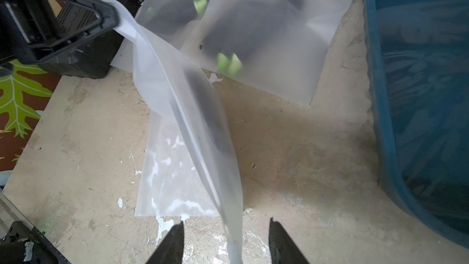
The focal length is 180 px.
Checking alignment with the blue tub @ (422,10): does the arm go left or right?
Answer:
The blue tub @ (422,10) lies to the gripper's right.
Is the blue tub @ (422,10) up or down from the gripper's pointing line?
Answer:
In gripper coordinates, the vertical direction toward the blue tub @ (422,10) is up.
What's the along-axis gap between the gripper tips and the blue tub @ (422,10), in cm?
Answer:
Depth-wise, along the approach, the blue tub @ (422,10) lies in front of the fingers by 21.1 centimetres.
